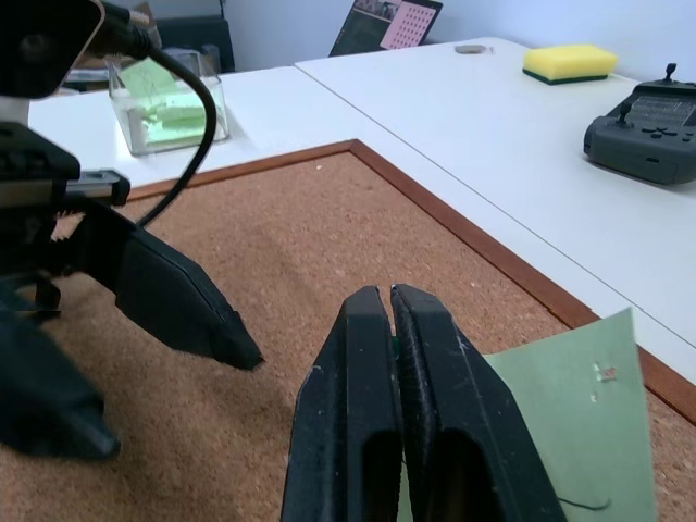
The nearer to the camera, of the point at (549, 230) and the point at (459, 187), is the point at (549, 230).
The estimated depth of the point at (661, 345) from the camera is 0.21 metres.
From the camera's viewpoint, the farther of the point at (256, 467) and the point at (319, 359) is the point at (256, 467).
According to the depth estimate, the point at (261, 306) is 0.22 metres from the camera.
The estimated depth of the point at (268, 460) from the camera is 0.16 metres.
